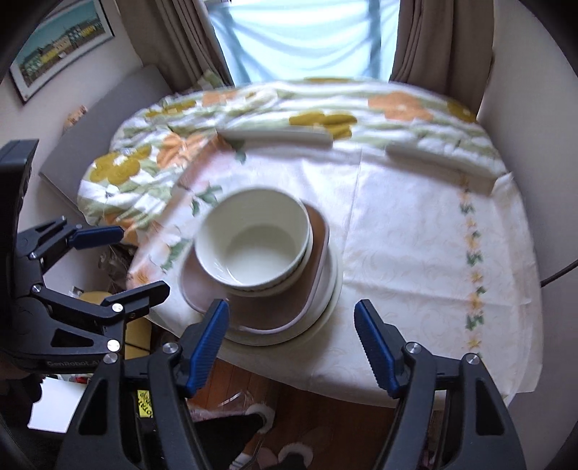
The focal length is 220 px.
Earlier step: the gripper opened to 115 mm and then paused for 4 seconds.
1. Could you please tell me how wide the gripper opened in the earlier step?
The gripper opened to 115 mm.
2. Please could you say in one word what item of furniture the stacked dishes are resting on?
Table
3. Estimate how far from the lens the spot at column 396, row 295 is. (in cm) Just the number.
25.3
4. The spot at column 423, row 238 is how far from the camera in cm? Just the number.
28.4
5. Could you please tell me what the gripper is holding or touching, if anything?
The gripper is not holding or touching anything.
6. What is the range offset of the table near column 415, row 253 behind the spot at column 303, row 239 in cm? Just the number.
6.8
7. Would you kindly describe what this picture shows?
A black two-fingered gripper is open in front of a table with a floral cloth and a stack of dishes, with a curtained window behind it.
